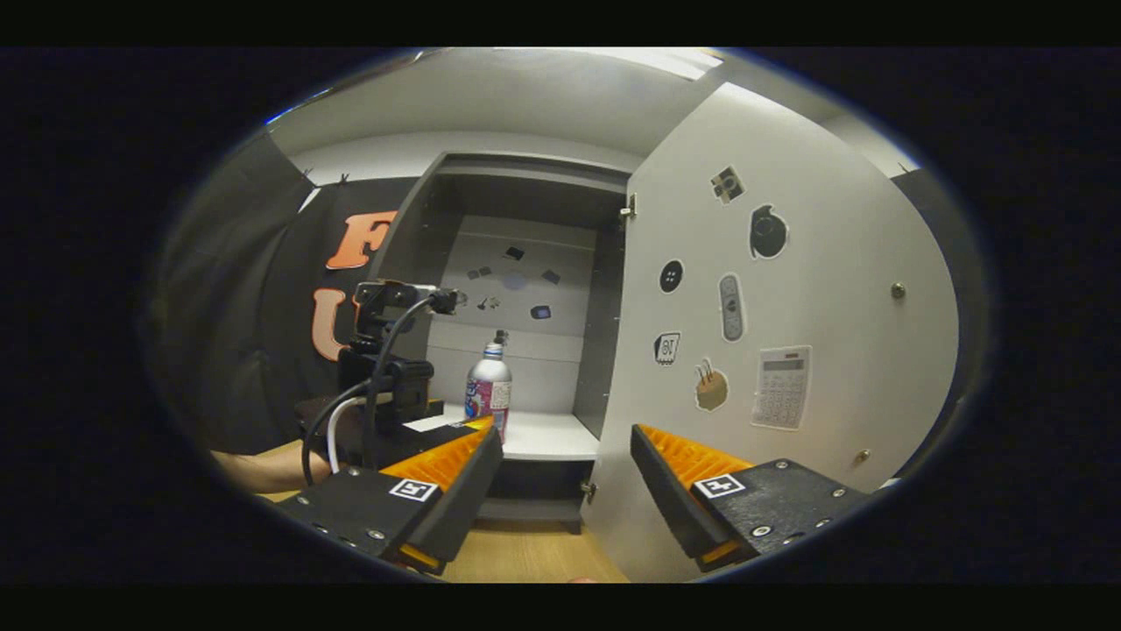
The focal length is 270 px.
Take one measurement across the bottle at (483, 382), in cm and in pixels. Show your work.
True size: about 6.9 cm
Edge pixels: (468, 381), (511, 385)
Size in the image = sqrt((511 - 468)^2 + (385 - 381)^2) = 43 px
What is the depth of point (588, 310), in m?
0.69
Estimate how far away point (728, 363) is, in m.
0.18
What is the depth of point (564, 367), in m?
0.69
